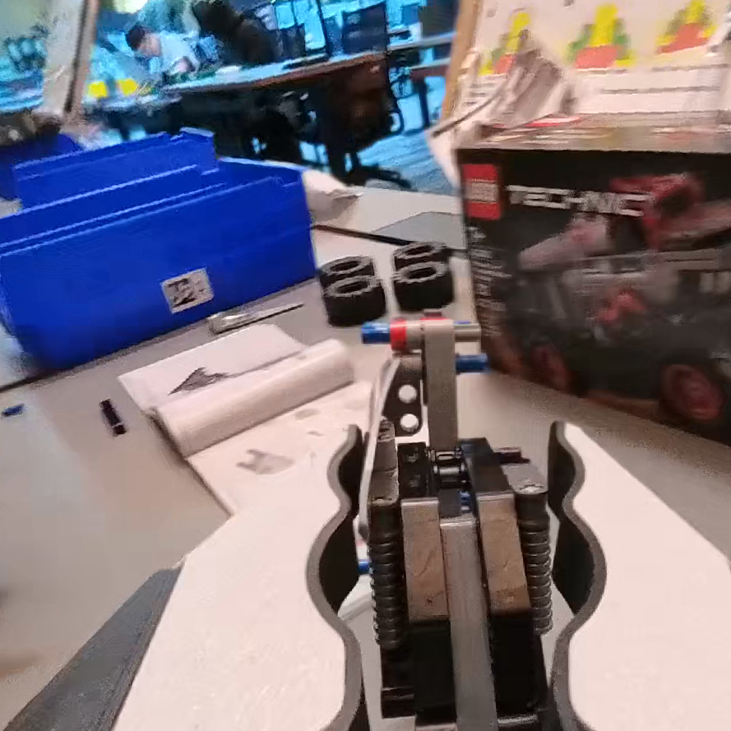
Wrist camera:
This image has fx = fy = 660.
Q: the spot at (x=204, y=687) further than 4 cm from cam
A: Yes
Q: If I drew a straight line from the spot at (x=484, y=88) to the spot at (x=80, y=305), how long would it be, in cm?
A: Around 38.5 cm
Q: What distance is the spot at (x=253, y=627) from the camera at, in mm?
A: Around 81 mm
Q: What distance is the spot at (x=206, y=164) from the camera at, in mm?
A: Around 1162 mm
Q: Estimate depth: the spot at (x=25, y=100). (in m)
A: Around 5.123 m
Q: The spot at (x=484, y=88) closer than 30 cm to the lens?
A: No
